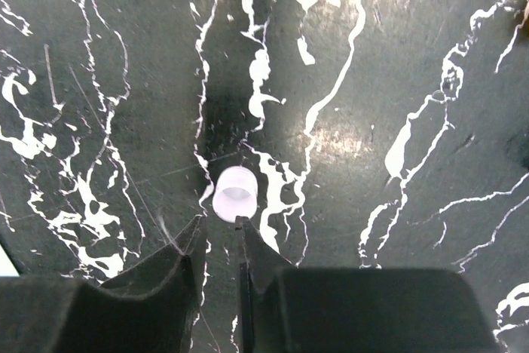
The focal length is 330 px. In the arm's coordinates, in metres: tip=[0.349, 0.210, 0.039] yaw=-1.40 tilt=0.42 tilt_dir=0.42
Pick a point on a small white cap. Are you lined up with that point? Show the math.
Small white cap: at (234, 201)
Going straight down, the gripper lands at: (222, 211)
Offset right in the image ≈ 0.006 m
Offset up in the image ≈ 0.004 m
Image right, in the arm's axes = (cos(yaw), sin(yaw)) = (cos(-1.40), sin(-1.40)) = (0.170, -0.985)
Image up, in the arm's axes = (-sin(yaw), cos(yaw)) = (0.985, 0.170)
Move = offset right · image right + offset up · image up = 0.006 · (0.170, -0.985) + 0.004 · (0.985, 0.170) = (0.005, -0.005) m
Target = tip + move = (0.349, 0.210) + (0.005, -0.005) = (0.354, 0.205) m
Distance to move = √(0.005² + (-0.005)²) = 0.007 m
Lined up (within 0.02 m)? 0.007 < 0.02, so yes
